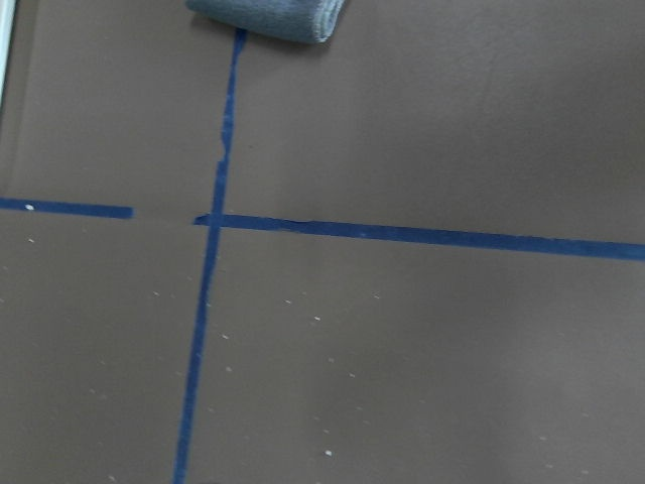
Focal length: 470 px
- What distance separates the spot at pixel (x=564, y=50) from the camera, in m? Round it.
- 0.30 metres
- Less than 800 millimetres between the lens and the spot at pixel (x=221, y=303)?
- yep
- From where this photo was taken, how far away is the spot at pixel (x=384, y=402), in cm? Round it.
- 31 centimetres
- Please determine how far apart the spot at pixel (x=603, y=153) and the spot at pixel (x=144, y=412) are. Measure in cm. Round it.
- 37 centimetres
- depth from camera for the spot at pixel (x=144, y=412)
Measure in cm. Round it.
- 35 centimetres
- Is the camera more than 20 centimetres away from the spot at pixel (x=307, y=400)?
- yep
